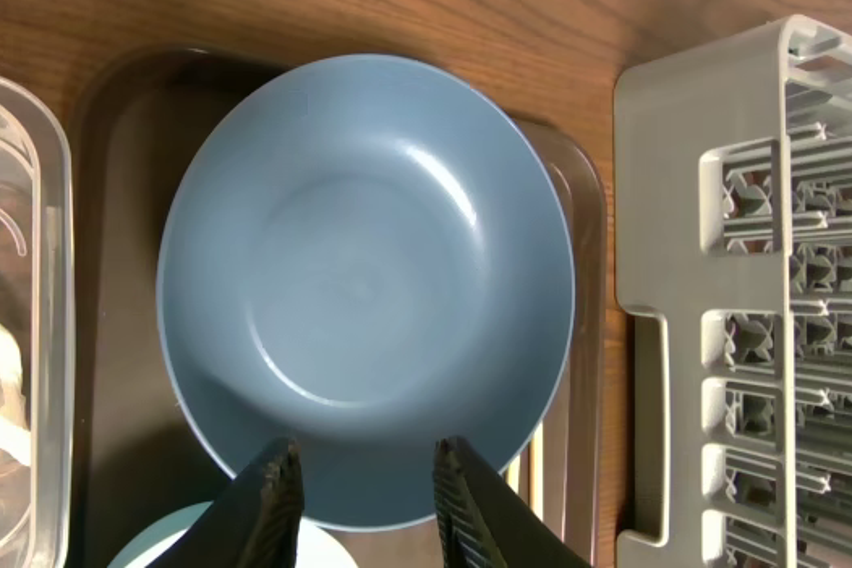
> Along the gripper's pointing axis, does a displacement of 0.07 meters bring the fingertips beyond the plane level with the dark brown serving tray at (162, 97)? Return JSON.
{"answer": false}
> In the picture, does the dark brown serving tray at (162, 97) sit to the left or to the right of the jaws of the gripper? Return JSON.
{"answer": "left"}
